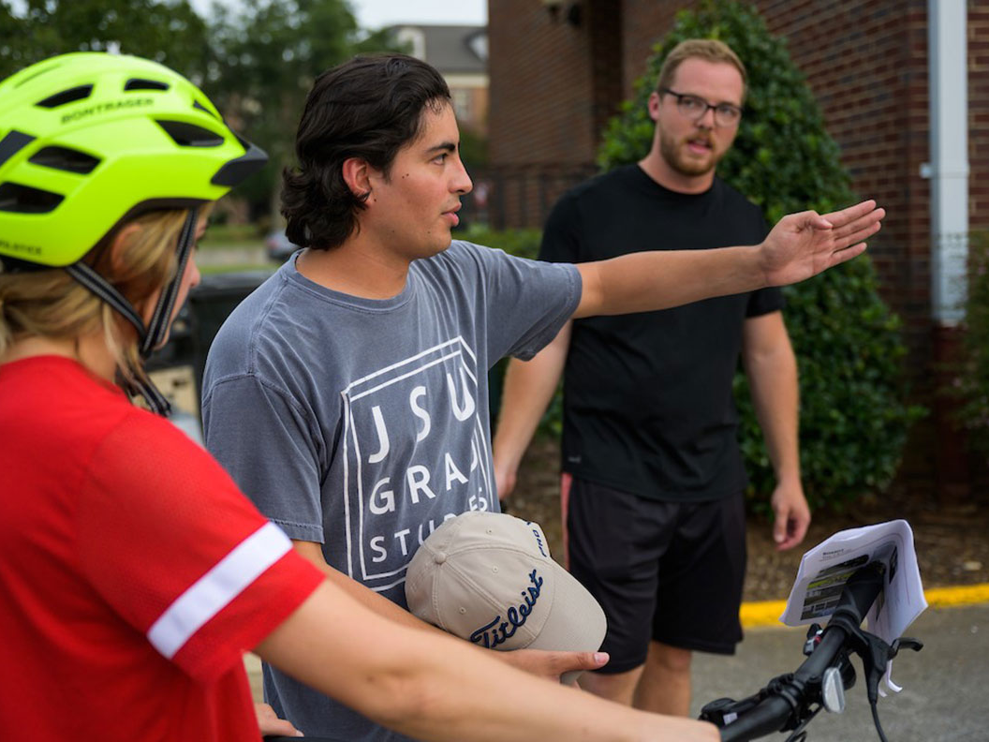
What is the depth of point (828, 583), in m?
1.934
